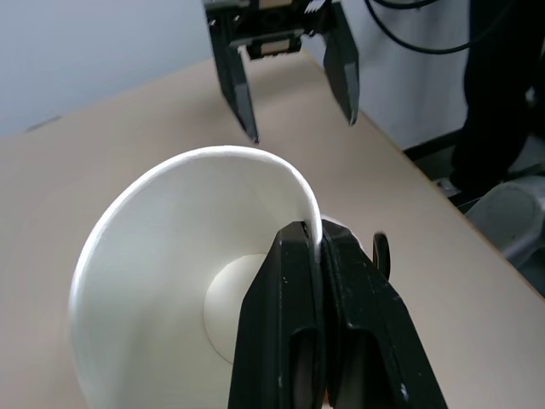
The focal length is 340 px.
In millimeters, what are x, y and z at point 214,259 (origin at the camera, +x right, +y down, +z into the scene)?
(-25, 23, 144)

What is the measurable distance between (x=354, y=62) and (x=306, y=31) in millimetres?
46

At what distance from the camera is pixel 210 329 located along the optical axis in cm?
13.8

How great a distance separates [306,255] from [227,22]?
17.7 cm

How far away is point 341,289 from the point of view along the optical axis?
0.063m

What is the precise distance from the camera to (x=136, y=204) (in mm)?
97

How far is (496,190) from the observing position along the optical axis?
0.442 m

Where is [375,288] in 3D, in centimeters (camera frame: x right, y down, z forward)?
(2.0, 1.6, 6.5)

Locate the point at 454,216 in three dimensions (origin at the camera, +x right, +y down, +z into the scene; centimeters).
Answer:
(17.0, 1.0, 31.6)

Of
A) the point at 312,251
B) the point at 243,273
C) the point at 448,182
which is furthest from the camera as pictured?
the point at 448,182

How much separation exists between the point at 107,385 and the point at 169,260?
0.150 ft

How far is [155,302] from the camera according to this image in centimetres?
11.6

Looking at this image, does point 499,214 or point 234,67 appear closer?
point 234,67

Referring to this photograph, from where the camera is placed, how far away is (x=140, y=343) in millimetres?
103

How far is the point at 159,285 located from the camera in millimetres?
119

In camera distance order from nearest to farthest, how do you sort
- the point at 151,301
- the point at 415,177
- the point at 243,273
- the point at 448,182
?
the point at 151,301 < the point at 243,273 < the point at 415,177 < the point at 448,182

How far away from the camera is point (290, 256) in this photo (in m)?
0.070

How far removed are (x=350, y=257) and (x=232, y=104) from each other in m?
0.133

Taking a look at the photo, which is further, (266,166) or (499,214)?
(499,214)

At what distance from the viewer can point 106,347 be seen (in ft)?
0.291

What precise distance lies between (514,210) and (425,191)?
166 mm

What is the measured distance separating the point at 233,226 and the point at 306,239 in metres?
0.059

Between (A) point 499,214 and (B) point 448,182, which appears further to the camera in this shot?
(B) point 448,182
